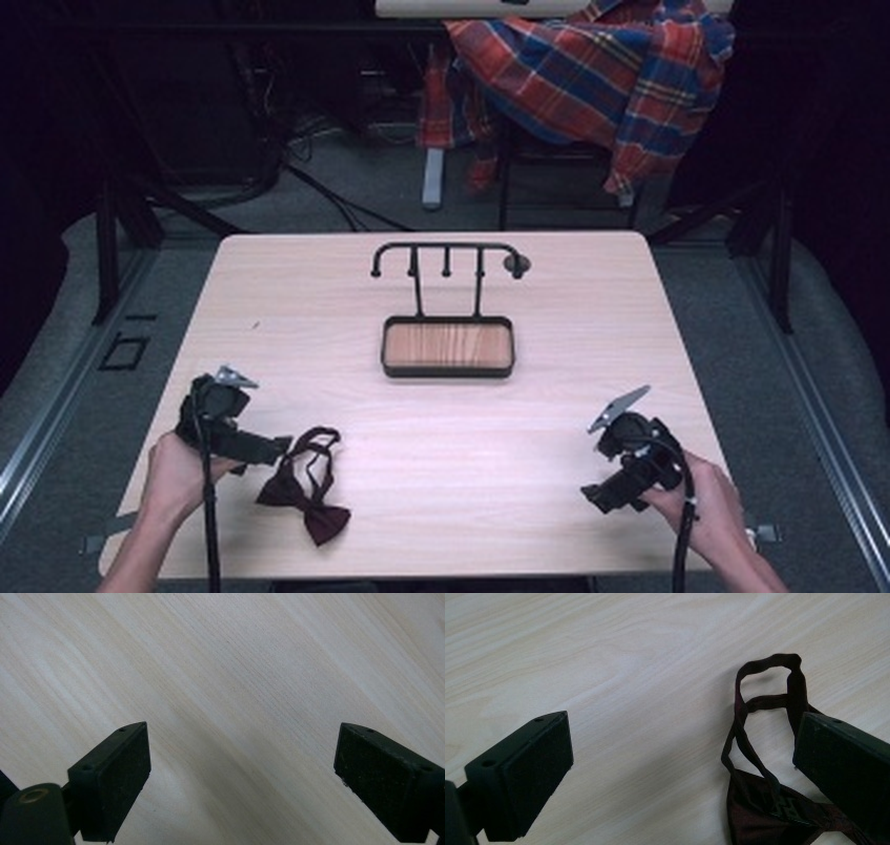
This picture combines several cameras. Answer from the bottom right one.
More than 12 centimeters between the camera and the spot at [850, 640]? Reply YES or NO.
YES
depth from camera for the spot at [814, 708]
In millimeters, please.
The depth is 158 millimeters.
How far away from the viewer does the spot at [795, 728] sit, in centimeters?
Estimated at 15.4 centimeters.
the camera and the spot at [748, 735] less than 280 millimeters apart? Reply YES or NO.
YES
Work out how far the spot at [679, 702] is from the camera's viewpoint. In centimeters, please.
Roughly 15.8 centimeters from the viewpoint.
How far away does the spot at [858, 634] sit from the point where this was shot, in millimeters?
172 millimeters or so.
